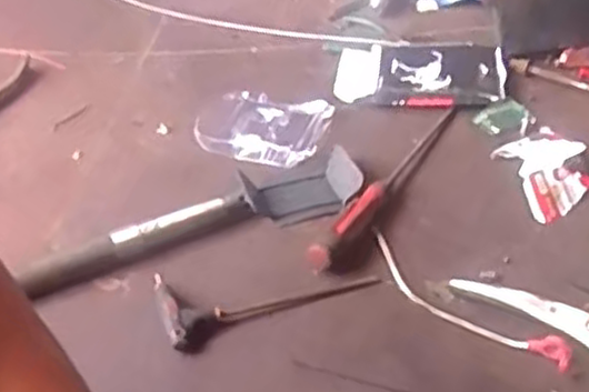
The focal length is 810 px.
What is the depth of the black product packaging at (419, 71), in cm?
86.5
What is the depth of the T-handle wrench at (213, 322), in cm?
62.3
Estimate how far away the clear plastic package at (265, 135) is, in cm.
79.9
